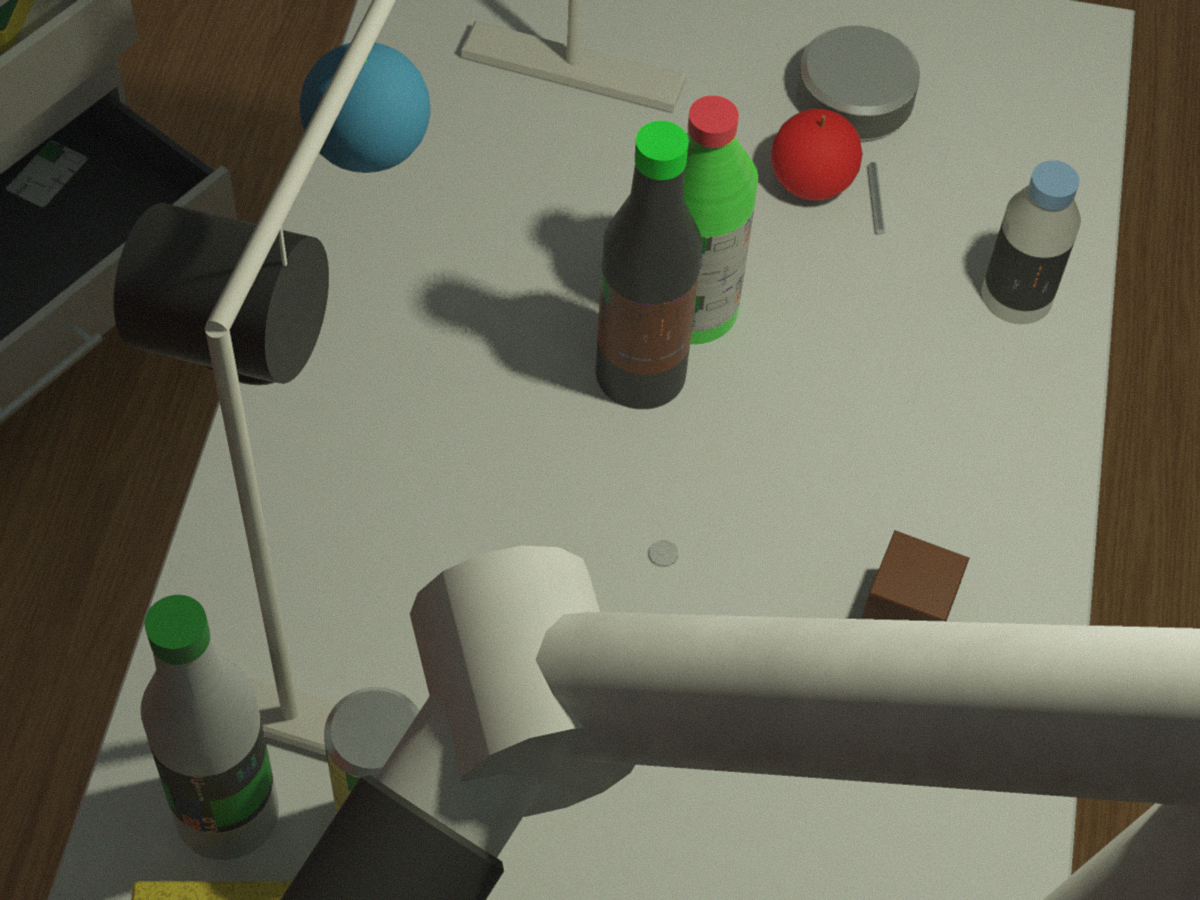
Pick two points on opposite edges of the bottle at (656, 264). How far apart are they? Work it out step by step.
True size ≈ 5.8 cm
Edges: (602, 261), (699, 268)
Size in the image = √((699 - 602)² + (268 - 261)²) = 97 px
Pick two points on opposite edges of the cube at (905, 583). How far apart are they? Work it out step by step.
True size ≈ 4.8 cm
Edges: (877, 573), (953, 601)
Size in the image = √((953 - 877)² + (601 - 573)²) = 81 px
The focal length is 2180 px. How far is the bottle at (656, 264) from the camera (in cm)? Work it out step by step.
Distance = focal length × true size / size in the image = 2180 × 5.8 / 97 = 130.4 cm
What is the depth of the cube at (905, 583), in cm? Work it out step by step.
Distance = focal length × true size / size in the image = 2180 × 4.8 / 81 = 129.2 cm
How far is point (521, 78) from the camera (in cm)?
156.7
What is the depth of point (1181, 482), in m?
2.478
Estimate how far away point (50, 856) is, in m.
2.187
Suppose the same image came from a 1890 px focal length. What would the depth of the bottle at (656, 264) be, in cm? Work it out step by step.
Distance = focal length × true size / size in the image = 1890 × 5.8 / 97 = 113.0 cm
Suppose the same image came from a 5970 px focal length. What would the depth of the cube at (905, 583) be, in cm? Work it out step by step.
Distance = focal length × true size / size in the image = 5970 × 4.8 / 81 = 353.8 cm
